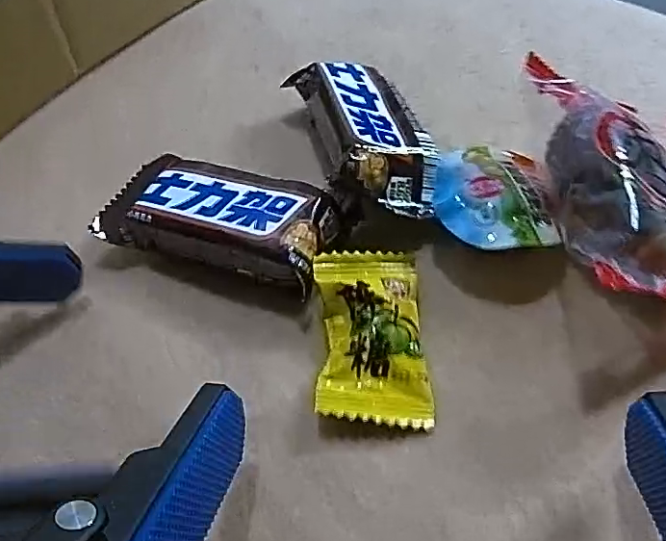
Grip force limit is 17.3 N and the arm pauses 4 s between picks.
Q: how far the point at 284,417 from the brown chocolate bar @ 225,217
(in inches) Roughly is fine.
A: 2 inches
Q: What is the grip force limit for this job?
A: 17.3 N
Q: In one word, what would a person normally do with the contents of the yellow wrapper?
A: Eat
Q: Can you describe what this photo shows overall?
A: Several wrapped snacks and sweets lie close together, including two in dark brown wrappers, a yellow one, a small blue and green cup-like one, and a clear and red packet. Dark gripper fingers with blue pads reach in from the edges of the view.
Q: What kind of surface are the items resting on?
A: A plain tan surface
